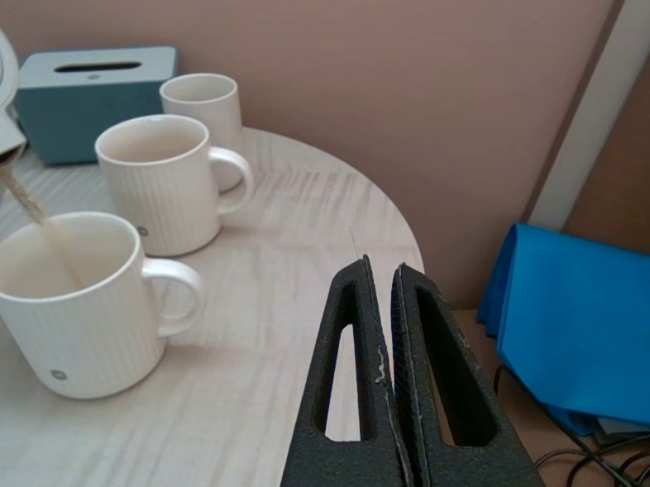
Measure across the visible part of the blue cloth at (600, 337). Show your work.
True size ≈ 25.8 cm
Edges: (577, 431), (623, 250)
Size in the image = √((623 − 577)² + (431 − 250)²) = 187 px
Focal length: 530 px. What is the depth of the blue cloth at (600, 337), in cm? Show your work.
Distance = focal length × true size / size in the image = 530 × 25.8 / 187 = 73.1 cm
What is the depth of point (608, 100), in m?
0.67
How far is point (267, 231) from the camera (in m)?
0.52
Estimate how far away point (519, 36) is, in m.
0.65
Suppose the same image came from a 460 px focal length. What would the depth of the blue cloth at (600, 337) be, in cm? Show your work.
Distance = focal length × true size / size in the image = 460 × 25.8 / 187 = 63.5 cm
